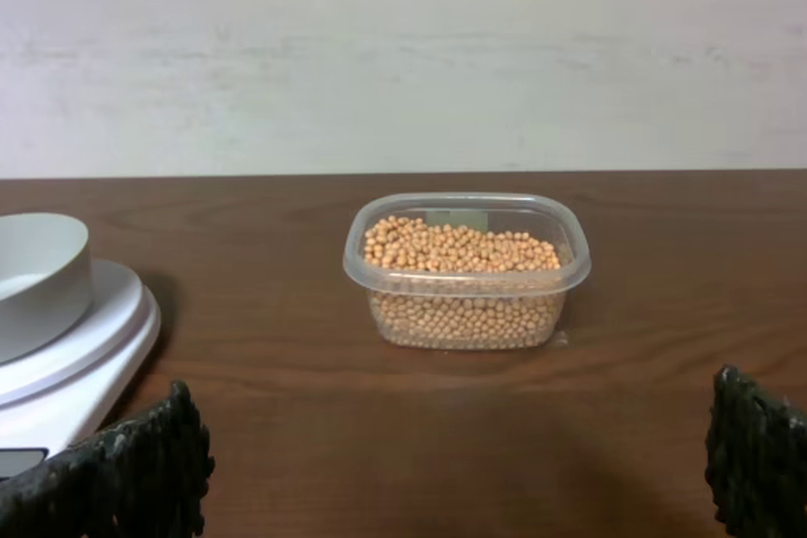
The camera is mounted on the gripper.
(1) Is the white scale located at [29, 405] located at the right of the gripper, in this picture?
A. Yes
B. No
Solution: B
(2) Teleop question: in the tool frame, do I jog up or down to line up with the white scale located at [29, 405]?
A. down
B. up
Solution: A
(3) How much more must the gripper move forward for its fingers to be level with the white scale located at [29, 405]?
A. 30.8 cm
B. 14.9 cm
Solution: B
